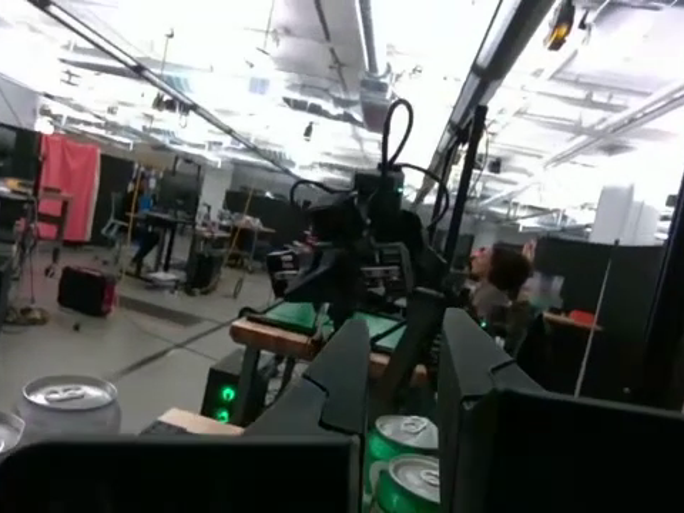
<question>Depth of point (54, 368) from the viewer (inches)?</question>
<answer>Estimated at 118.7 in.</answer>
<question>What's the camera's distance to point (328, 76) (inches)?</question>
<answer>It's about 203.2 in away.</answer>
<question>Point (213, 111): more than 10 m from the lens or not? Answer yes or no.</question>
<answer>No.</answer>
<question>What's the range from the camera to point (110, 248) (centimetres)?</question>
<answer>About 587.2 cm from the camera.</answer>
